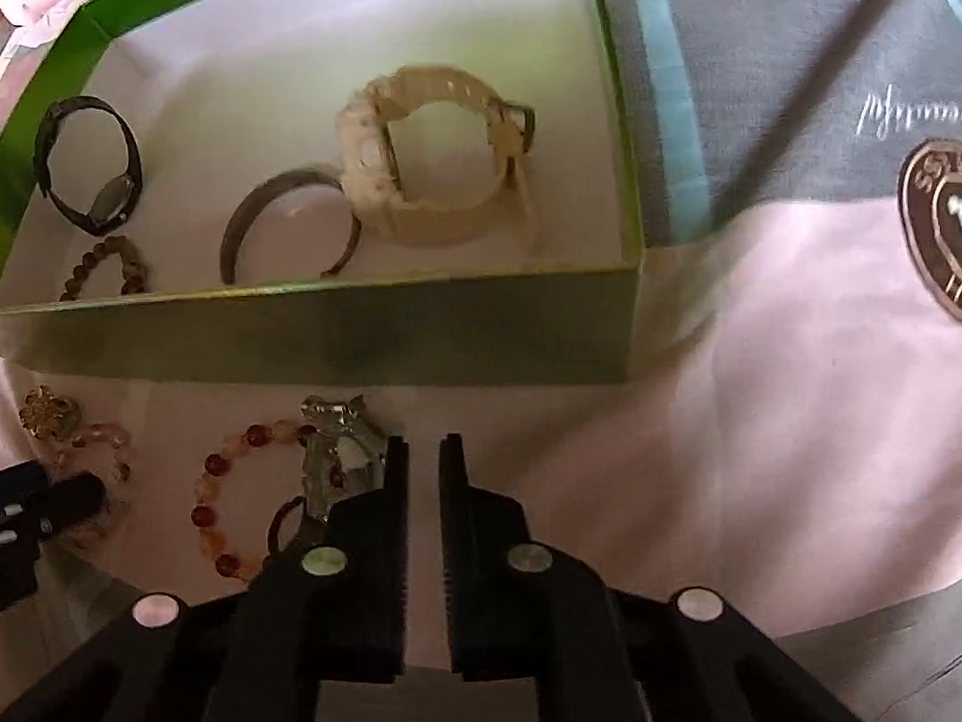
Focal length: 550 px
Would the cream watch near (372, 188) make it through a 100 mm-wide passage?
yep
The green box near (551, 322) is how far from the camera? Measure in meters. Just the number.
0.112
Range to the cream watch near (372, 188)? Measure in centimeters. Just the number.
16.2
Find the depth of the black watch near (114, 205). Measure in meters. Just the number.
0.248
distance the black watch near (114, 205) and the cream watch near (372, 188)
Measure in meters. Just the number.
0.169
